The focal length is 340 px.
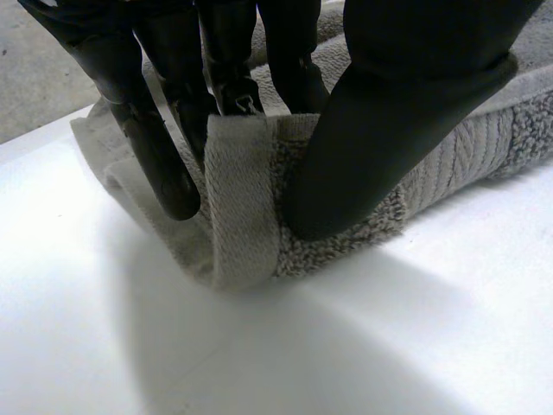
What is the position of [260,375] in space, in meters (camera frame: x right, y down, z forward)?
(-0.008, 0.078, 0.159)

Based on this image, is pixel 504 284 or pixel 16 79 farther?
pixel 16 79

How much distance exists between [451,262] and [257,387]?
0.418 feet

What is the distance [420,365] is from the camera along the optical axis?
15.6 centimetres

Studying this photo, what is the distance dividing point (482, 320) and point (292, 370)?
0.098 metres

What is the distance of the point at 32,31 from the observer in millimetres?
461

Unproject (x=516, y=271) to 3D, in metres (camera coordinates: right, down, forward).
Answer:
(0.132, 0.034, 0.186)

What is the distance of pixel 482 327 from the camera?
16.6 cm

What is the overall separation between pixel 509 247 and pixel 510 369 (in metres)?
0.075

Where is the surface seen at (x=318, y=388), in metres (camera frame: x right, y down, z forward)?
(0.019, 0.081, 0.153)

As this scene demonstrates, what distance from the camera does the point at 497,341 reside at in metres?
0.161

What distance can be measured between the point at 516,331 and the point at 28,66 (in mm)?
614

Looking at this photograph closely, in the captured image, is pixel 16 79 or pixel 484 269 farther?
pixel 16 79

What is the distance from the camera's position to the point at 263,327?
0.577 feet

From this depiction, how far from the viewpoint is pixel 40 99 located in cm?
49.0

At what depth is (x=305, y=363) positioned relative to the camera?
0.528ft

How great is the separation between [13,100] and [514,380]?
0.621 meters

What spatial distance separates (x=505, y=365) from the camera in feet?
0.501

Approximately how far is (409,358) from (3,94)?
0.583 metres

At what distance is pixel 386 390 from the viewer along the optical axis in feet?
0.491
